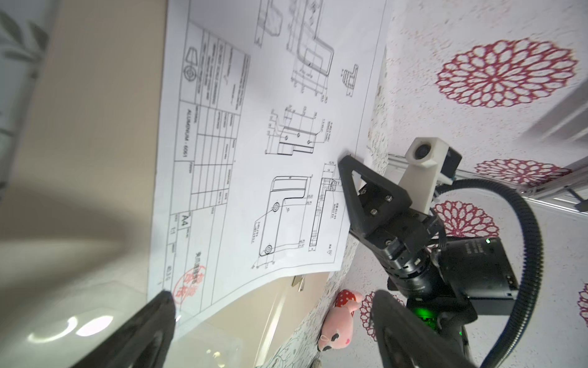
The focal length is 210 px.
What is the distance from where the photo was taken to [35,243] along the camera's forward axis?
6.2cm

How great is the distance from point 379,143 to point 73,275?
564 mm

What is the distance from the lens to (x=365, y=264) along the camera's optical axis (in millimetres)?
831

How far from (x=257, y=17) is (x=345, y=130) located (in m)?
0.142

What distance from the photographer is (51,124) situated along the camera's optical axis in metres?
0.058

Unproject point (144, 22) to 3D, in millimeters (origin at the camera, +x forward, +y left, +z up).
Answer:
(71, 55, 56)

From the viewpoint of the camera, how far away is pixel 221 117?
111mm

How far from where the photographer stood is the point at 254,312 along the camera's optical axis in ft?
0.691

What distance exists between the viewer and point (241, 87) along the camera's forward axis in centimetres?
11.6

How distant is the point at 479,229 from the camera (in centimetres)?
72.7

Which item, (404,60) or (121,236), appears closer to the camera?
(121,236)

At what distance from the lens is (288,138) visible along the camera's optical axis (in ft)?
0.535

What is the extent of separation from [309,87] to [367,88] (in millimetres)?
113

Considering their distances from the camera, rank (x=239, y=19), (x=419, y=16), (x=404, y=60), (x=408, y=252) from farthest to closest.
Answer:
1. (x=404, y=60)
2. (x=419, y=16)
3. (x=408, y=252)
4. (x=239, y=19)

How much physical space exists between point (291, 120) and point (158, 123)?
9.5 cm

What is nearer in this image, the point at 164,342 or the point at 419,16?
the point at 164,342

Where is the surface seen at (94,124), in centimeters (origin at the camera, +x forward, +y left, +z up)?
(6.7, 7.1, 2.0)

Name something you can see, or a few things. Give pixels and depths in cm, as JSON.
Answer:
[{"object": "round red stamp", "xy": [188, 286], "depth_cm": 12.7}]
